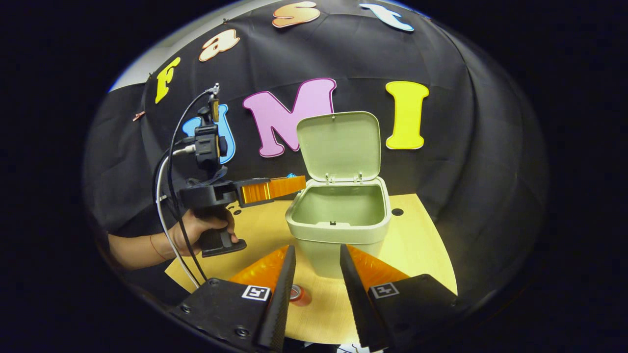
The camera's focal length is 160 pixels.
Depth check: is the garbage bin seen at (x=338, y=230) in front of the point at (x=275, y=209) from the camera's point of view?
yes
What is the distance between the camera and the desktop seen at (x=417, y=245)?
41.4cm
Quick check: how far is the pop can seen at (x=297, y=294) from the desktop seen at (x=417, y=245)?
42.1cm
